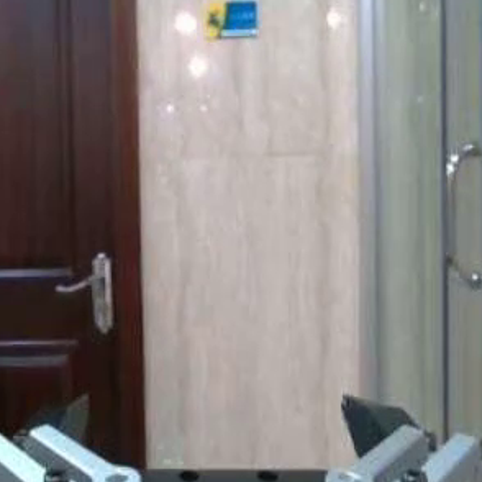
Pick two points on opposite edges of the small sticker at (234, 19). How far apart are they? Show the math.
True span ≈ 12.5 cm
Edge pixels: (205, 19), (258, 19)
Apparent span = 258 − 205 = 53 px
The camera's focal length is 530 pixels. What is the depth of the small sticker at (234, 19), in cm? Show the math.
Distance from the camera = focal length × true span ÷ apparent span = 530 × 12.5 ÷ 53 = 125.0 cm
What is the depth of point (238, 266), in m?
1.29
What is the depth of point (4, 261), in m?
1.41
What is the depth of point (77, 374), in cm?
141.3
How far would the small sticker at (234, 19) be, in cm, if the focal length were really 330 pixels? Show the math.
Distance from the camera = focal length × true span ÷ apparent span = 330 × 12.5 ÷ 53 = 77.8 cm
